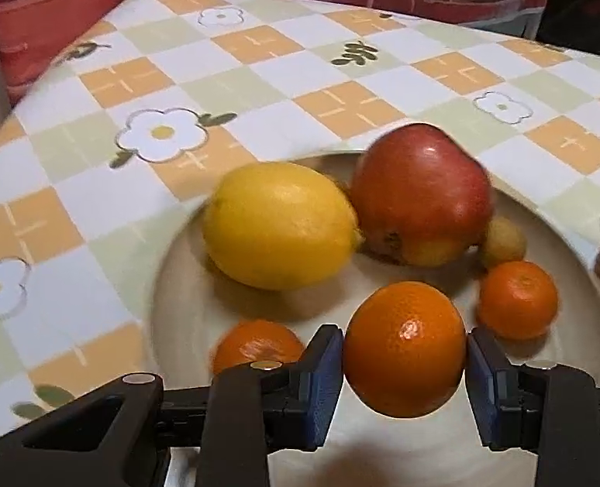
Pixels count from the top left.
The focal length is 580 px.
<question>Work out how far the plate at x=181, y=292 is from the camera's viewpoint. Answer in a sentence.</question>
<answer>The distance between the lens and the plate at x=181, y=292 is 23.7 centimeters.</answer>
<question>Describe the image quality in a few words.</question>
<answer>Slightly blurry, with indoor lighting</answer>
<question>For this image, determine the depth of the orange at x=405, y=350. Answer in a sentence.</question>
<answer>The depth of the orange at x=405, y=350 is 13.5 centimeters.</answer>
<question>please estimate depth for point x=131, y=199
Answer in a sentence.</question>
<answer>Seen from the camera, point x=131, y=199 lies at a depth of 29.8 centimeters.</answer>
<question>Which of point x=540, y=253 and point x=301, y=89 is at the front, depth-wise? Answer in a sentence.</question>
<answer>Of point x=540, y=253 and point x=301, y=89, the one in front from the camera's view is point x=540, y=253.</answer>
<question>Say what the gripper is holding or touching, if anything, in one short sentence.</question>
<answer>The gripper is holding an orange citrus fruit between its jaws.</answer>
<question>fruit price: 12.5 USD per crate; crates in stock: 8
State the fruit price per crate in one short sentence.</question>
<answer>The fruit costs 12.5 USD per crate.</answer>
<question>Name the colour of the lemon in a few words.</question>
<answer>Bright yellow</answer>
